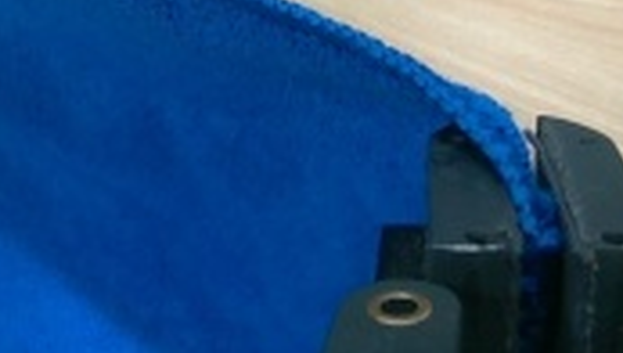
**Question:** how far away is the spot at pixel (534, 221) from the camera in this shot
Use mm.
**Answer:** About 88 mm.

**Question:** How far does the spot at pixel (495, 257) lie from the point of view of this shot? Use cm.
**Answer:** About 7.8 cm.

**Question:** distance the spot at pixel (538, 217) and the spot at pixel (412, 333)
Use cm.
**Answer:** About 2.8 cm.

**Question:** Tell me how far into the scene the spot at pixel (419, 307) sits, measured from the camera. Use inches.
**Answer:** About 2.8 in.

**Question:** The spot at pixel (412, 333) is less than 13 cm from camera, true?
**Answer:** Yes.

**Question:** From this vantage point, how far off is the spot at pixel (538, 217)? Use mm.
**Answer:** About 88 mm.

